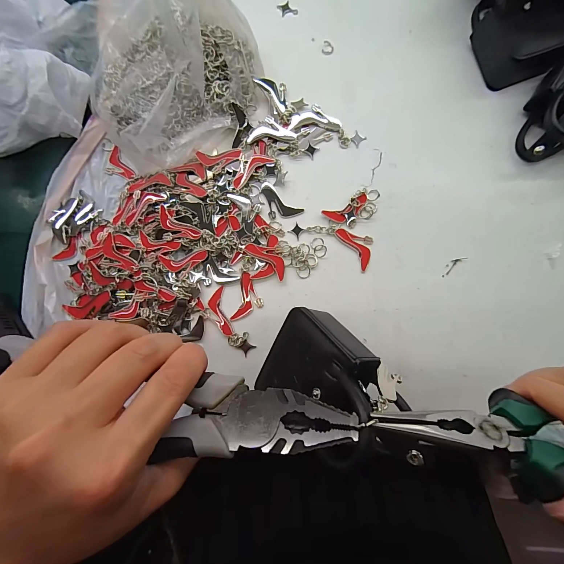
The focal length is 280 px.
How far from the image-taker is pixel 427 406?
0.249 meters

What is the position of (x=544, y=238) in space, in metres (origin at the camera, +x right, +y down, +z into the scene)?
(0.251, -0.042, 0.272)

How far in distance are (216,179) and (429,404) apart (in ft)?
0.938

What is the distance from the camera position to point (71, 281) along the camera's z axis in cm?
27.6

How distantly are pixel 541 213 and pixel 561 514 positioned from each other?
0.263 m

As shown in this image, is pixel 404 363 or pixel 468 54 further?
pixel 468 54

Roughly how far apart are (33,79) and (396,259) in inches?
14.18

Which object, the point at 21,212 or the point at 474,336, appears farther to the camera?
the point at 21,212

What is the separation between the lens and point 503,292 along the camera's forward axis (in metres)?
0.265

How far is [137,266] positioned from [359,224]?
216mm

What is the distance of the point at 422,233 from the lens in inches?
10.80

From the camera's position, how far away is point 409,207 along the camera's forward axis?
0.278m

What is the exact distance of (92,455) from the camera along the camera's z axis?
10.4 cm

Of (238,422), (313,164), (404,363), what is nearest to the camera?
(238,422)

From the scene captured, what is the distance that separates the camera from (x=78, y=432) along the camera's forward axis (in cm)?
10.6

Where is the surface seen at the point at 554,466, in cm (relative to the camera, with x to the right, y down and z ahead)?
(12.0, 8.2, 12.5)

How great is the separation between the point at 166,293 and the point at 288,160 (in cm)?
17.7

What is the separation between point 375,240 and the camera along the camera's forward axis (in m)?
0.274

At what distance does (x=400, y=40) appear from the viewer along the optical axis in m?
0.303

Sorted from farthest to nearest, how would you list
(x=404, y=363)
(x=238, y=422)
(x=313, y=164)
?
(x=313, y=164)
(x=404, y=363)
(x=238, y=422)

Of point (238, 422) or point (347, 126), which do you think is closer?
point (238, 422)

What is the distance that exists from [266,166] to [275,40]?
0.143 meters

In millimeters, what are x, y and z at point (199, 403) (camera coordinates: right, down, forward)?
(-41, 60, 142)
